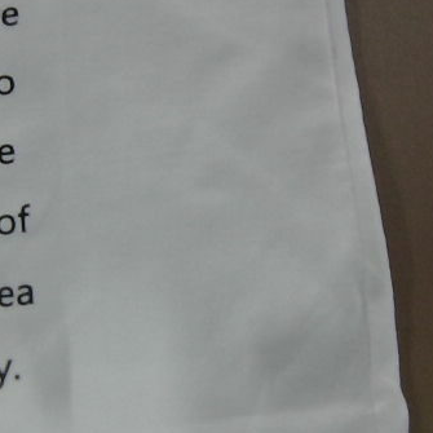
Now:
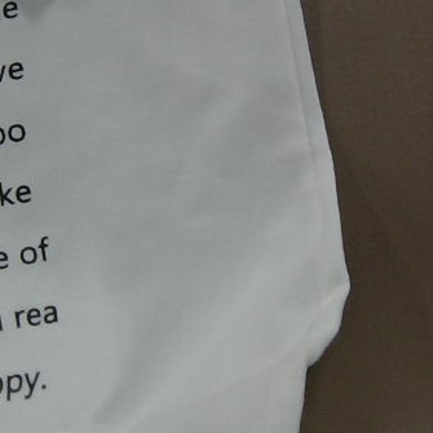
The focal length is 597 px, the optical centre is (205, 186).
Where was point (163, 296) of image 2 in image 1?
[158, 282]
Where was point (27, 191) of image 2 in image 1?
[11, 152]
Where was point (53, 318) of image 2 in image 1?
[28, 299]
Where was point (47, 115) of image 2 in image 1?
[40, 67]
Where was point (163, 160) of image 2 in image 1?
[169, 125]
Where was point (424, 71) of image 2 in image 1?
out of view
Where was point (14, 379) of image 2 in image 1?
out of view
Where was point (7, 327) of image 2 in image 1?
out of view
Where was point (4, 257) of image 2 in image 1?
out of view
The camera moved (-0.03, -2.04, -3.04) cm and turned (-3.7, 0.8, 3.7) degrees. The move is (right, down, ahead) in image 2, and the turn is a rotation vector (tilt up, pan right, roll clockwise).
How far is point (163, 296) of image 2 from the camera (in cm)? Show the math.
Match in image 1: (158, 282)
Lens distortion: small
Without the rotation = (158, 282) rotated by (3.7, -0.8, -3.7) degrees = (155, 246)
Shift in y = 246 - 296 = -50 px
Pixels from centre = 246 - 186 = 60 px
Depth = (focal length * move down - pixels from centre * move ahead) / shift = (597 * (-2.04) - 60 * (-3.04)) / (-50) = (-1217.88 - (-182.4)) / (-50) = -1035.48 / (-50) = 20.7 cm
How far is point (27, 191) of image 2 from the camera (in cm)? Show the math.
Match in image 1: (11, 152)
Lens distortion: small
Without the rotation = (11, 152) rotated by (3.7, -0.8, -3.7) degrees = (-2, 126)
Shift in y = 126 - 191 = -65 px
Pixels from centre = 126 - 186 = -60 px
Depth = (focal length * move down - pixels from centre * move ahead) / shift = (597 * (-2.04) - (-60) * (-3.04)) / (-65) = (-1217.88 - 182.4) / (-65) = -1400.28 / (-65) = 21.5 cm
